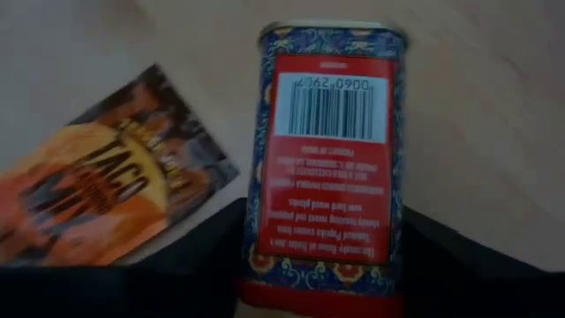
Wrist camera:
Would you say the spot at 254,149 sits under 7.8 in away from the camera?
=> Yes
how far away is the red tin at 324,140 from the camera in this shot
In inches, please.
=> 3.0
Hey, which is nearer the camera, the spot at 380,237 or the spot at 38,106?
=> spot at 380,237
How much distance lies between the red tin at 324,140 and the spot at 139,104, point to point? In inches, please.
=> 4.7
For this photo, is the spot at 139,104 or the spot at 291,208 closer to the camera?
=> spot at 291,208
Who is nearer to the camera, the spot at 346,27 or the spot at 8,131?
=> spot at 346,27
